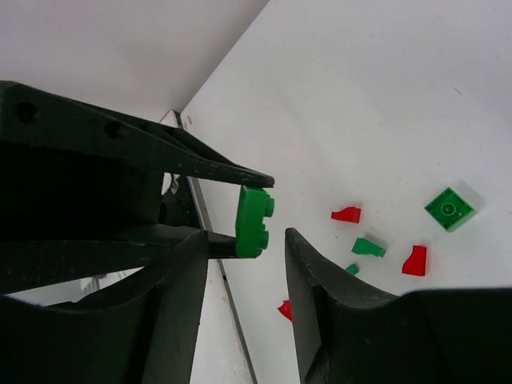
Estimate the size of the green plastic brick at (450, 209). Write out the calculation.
Actual size ~ 3.3 cm
Endpoints: (437, 197), (463, 222)
Apparent size = sqrt((463 - 437)**2 + (222 - 197)**2) = 36 px
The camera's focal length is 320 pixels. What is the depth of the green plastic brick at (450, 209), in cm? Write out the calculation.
Distance = focal length * actual size / apparent size = 320 * 3.3 / 36 = 29.3 cm
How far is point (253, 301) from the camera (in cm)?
49.1
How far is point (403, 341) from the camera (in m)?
0.033
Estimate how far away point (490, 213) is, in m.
0.302
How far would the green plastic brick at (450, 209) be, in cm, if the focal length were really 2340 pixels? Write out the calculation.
Distance = focal length * actual size / apparent size = 2340 * 3.3 / 36 = 214.5 cm
